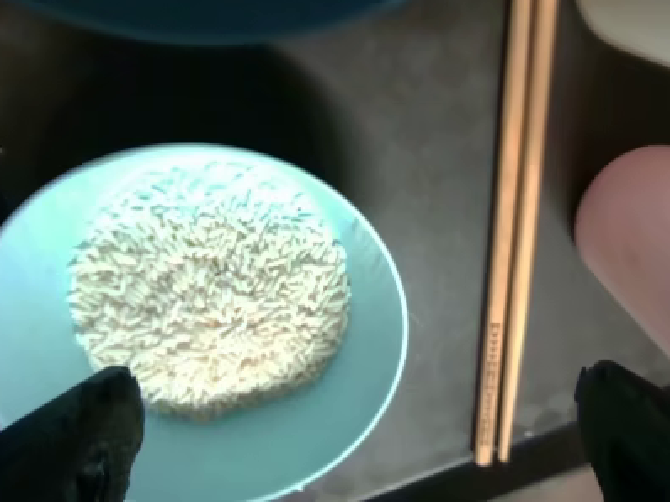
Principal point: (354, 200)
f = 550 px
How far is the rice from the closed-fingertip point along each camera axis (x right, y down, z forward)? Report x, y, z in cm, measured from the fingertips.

(-5.1, 0.0, 9.7)

